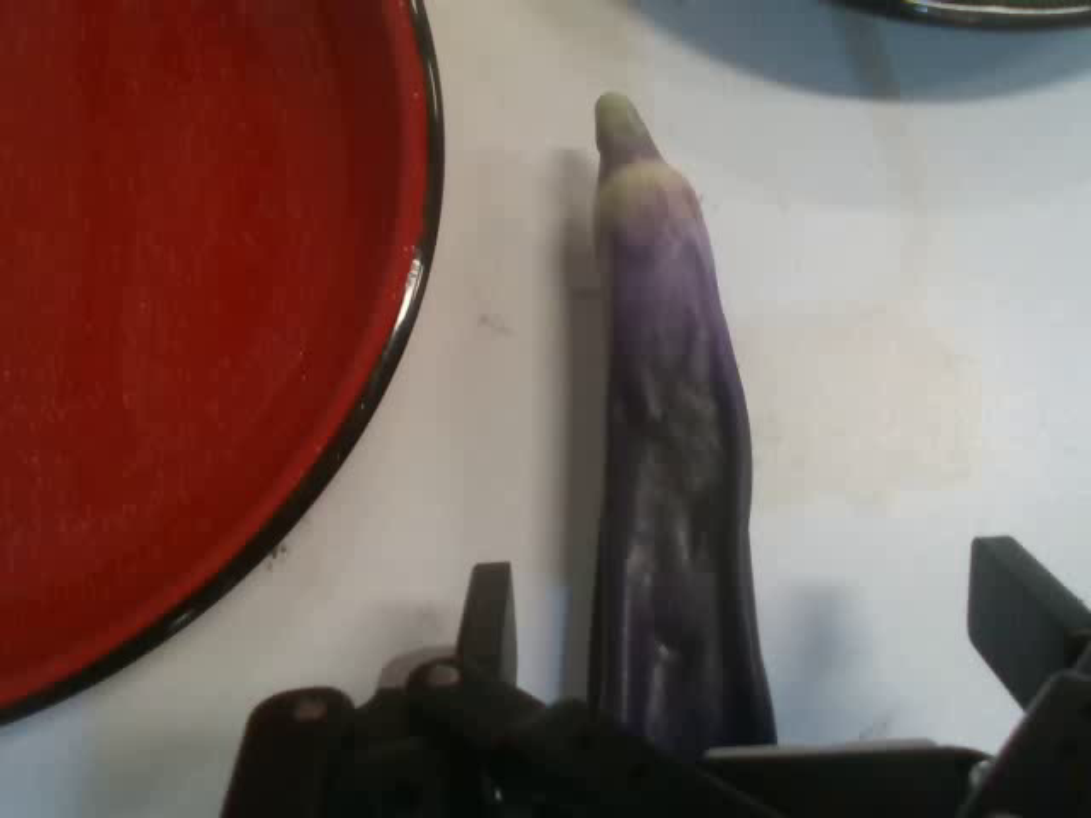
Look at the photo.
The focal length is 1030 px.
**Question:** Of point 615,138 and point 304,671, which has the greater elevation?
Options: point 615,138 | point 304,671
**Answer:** point 615,138

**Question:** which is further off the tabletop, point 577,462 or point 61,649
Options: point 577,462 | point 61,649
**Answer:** point 61,649

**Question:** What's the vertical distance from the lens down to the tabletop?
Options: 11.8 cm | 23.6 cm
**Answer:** 23.6 cm

